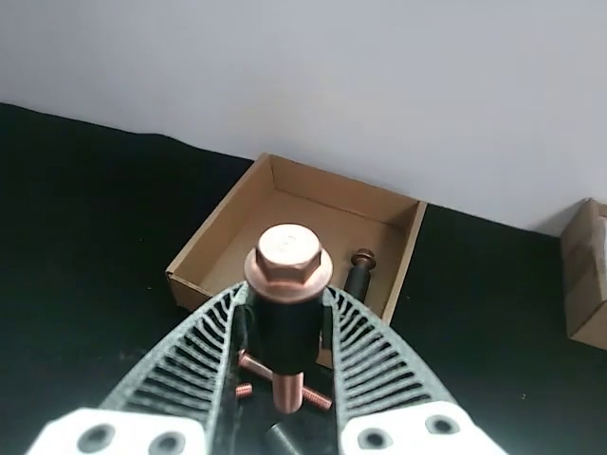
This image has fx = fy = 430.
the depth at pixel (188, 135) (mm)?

456 mm.

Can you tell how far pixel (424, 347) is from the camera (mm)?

313 mm.

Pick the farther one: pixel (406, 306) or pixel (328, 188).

Pixel (328, 188).

